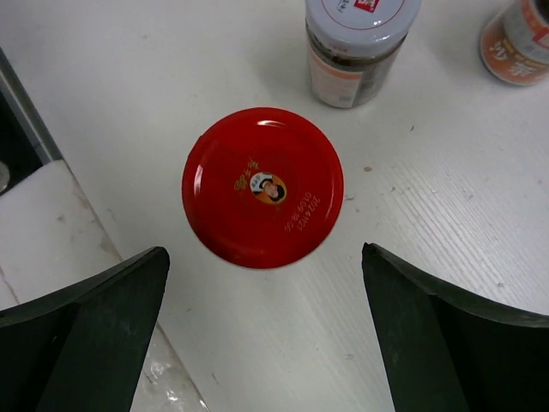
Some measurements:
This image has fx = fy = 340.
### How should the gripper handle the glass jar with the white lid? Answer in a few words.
Grip gently and keep it upright.

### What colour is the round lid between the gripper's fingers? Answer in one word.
Red

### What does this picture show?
A view from above of a few jars on a scuffed white surface, with two dark gripper fingers reaching in from the bottom corners.

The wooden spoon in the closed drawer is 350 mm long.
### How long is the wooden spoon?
The wooden spoon is 350 mm long.

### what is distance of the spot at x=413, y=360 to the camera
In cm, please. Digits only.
9.4

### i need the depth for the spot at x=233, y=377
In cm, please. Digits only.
26.0

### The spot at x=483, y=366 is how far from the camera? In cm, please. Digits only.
6.2

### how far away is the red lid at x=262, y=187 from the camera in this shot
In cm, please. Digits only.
13.4

